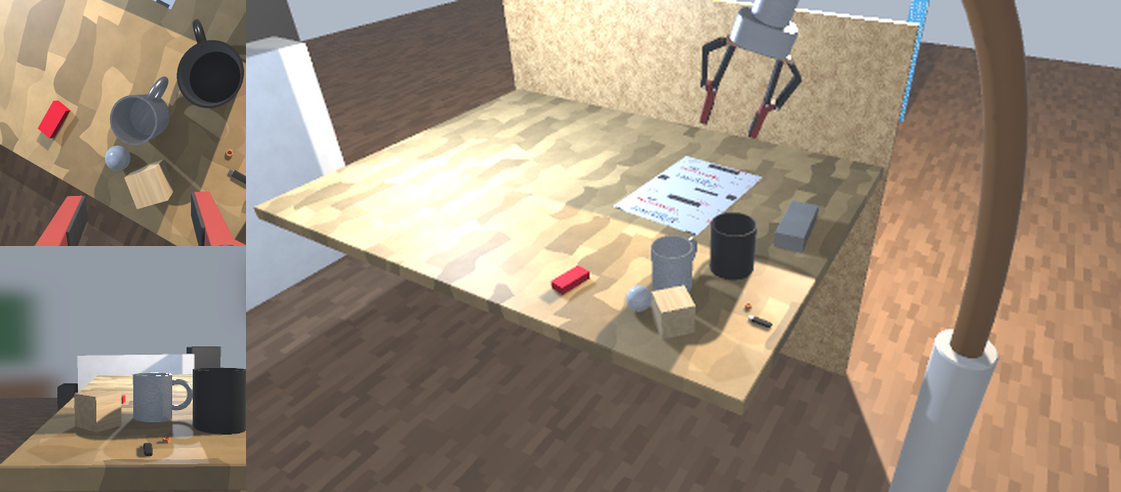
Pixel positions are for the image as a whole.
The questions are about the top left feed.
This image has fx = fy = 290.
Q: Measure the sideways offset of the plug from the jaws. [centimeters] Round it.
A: 15 cm right
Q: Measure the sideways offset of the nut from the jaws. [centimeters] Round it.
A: 13 cm right
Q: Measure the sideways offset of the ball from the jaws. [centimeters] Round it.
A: 5 cm left
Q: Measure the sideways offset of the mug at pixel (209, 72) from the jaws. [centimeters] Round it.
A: 10 cm right
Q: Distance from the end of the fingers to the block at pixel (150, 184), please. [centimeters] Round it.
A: 27 cm
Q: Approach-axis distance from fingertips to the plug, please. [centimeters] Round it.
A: 26 cm
